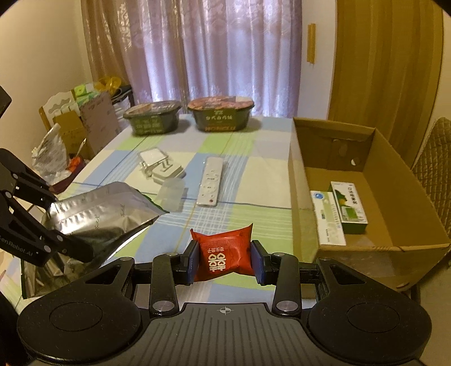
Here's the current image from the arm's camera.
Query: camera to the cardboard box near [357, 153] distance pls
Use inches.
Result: ~17.0 in
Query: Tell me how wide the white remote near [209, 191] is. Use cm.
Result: ~4.1 cm
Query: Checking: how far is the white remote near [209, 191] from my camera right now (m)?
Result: ~0.433 m
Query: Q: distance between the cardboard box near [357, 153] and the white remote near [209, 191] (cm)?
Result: ~37.0 cm
